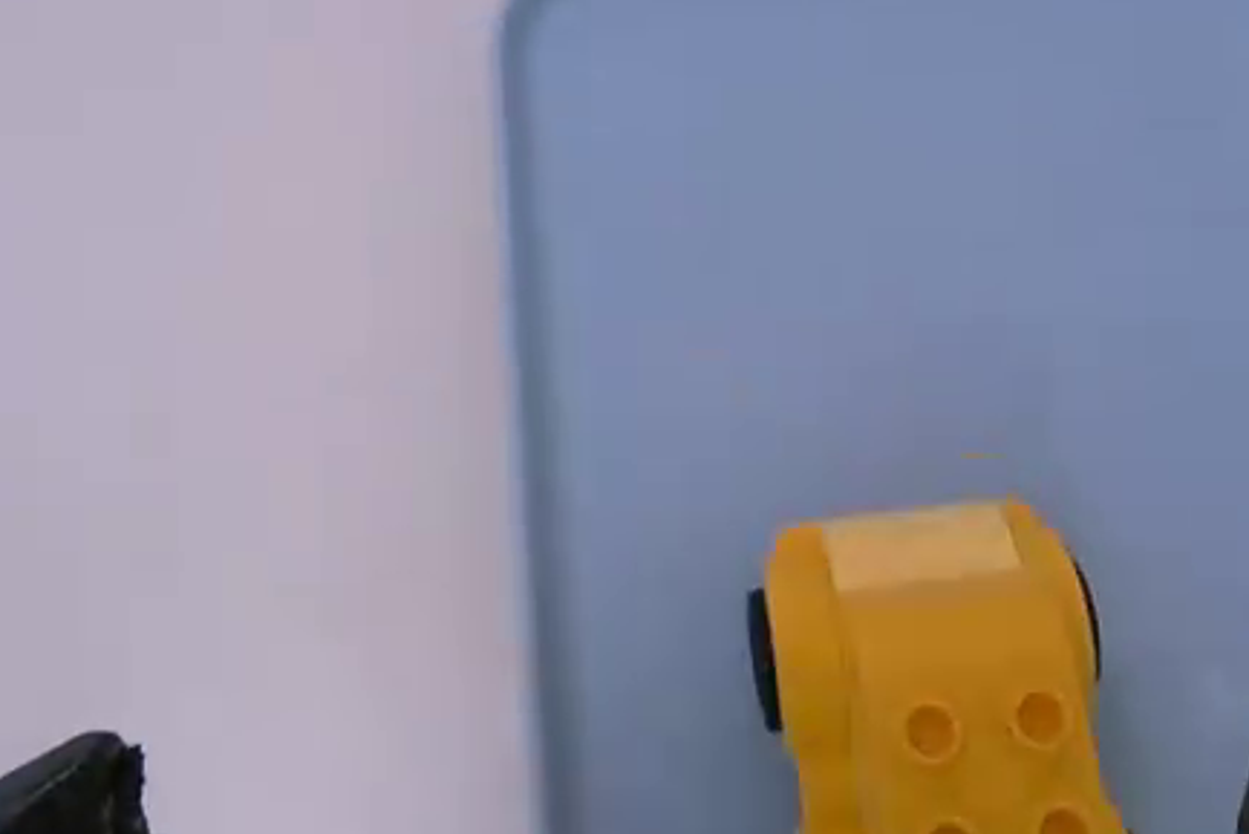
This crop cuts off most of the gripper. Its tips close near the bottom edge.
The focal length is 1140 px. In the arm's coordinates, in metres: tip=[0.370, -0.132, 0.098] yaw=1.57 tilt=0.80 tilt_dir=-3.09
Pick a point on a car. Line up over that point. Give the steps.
Car: at (961, 728)
Where the gripper would land: (733, 791)
Error right in the picture: about 0.035 m
Error up in the picture: about 0.008 m
Picture right, in the arm's axes = (cos(yaw), sin(yaw)) = (cos(1.57), sin(1.57)) = (0.001, 1.000)
Picture up, in the arm's axes = (-sin(yaw), cos(yaw)) = (-1.000, 0.001)
Move = error right * picture right + error up * picture up = 0.035 * (0.001, 1.000) + 0.008 * (-1.000, 0.001) = (-0.008, 0.035) m
New position = tip + move = (0.370, -0.132) + (-0.008, 0.035) = (0.362, -0.097) m
Length of the move = sqrt((-0.008)^2 + 0.035^2) = 0.036 m
Lined up before the move (within 0.02 m)? 0.036 >= 0.02, so no
